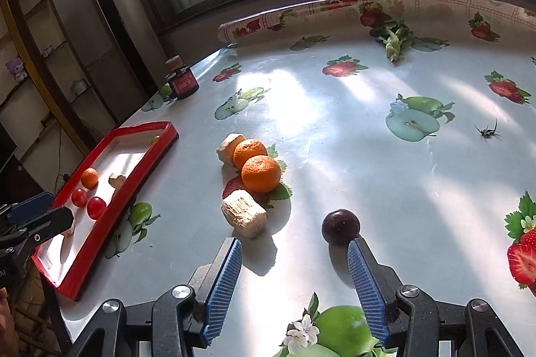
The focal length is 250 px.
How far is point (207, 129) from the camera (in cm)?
35.7
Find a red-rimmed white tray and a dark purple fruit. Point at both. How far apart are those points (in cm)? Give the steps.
Red-rimmed white tray: at (128, 152), depth ≈ 38.0 cm
Dark purple fruit: at (339, 228), depth ≈ 16.8 cm
Difference in the image plane ≈ 33.6 cm
Depth difference = 38.0 - 16.8 = 21.2 cm
Total distance = √(difference in the image plane² + depth difference²) = √(33.6² + 21.2²) = 39.7 cm
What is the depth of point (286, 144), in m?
0.276
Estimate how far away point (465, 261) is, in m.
0.140
